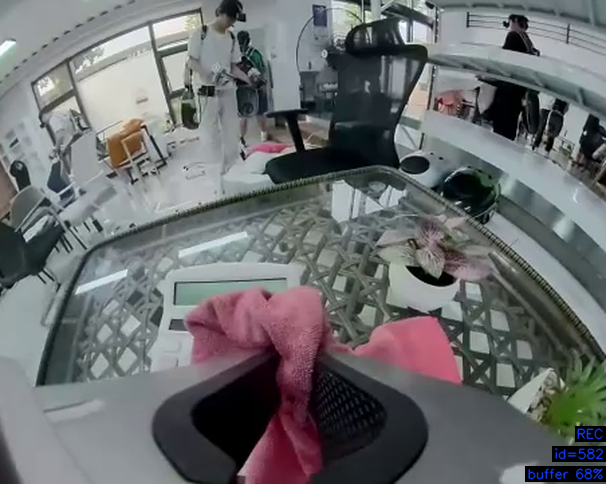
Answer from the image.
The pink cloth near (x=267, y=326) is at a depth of 0.10 metres.
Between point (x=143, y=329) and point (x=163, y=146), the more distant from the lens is point (x=163, y=146).
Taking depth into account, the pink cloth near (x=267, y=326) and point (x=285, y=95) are 4.14 metres apart.
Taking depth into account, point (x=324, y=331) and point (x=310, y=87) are 4.48 metres apart.
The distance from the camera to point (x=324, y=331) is 0.10 metres.
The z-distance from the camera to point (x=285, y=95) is 3.22 metres.
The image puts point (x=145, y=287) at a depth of 0.21 metres.
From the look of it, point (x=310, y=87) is 3.39 metres from the camera.
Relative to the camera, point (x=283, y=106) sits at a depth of 3.32 metres.
